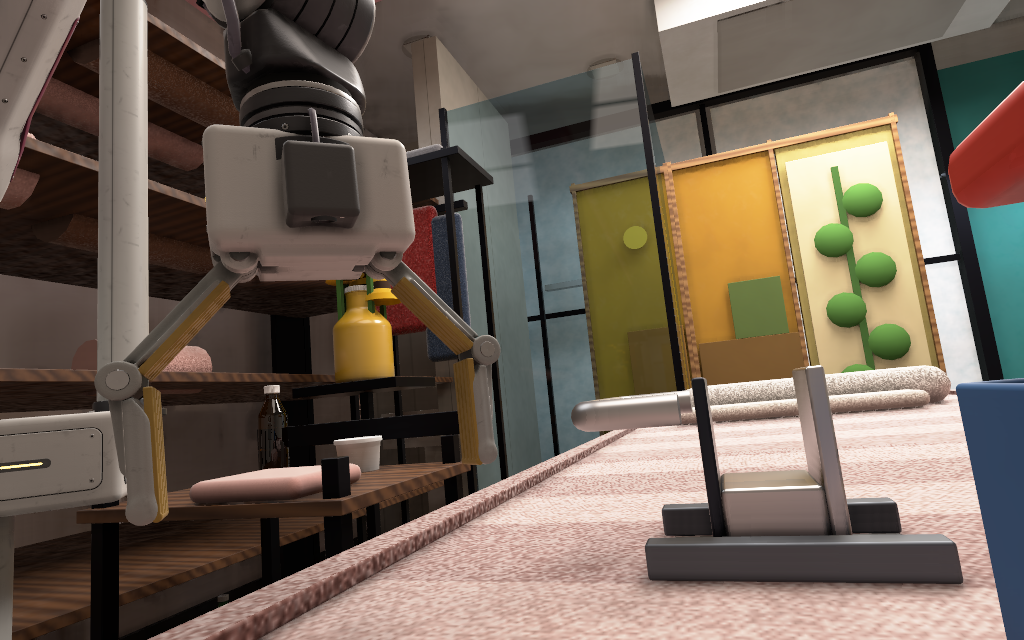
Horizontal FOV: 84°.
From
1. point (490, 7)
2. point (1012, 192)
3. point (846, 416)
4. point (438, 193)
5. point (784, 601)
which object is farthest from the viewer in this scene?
point (490, 7)

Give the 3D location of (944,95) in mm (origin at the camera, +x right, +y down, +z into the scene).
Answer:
(2755, -1430, 3648)

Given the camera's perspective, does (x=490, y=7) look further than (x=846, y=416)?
Yes

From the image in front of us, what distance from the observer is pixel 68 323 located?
88.17 inches

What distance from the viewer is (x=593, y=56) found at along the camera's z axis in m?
3.86

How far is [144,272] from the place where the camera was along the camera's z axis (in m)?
0.71

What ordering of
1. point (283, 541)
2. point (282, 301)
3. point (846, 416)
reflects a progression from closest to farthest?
1. point (846, 416)
2. point (283, 541)
3. point (282, 301)

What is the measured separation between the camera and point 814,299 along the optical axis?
8.525 ft

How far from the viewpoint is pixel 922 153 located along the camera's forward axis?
11.798ft

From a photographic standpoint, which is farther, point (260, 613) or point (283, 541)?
point (283, 541)

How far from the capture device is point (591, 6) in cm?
335.9

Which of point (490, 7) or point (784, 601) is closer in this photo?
point (784, 601)

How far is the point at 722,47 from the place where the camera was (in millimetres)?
3254

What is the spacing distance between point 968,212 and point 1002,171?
14.470 ft

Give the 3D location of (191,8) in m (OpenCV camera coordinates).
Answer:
(-1.700, -1.652, 3.038)

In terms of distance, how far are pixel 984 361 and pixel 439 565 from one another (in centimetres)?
410.3

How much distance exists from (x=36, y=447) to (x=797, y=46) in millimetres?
3885

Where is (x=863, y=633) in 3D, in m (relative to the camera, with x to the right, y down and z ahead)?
(0.129, 0.115, 0.211)

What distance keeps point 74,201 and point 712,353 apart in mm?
2464

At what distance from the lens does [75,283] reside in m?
2.11

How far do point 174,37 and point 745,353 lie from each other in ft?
8.11

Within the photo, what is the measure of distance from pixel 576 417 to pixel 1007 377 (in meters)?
4.25

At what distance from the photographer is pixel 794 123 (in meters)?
3.87
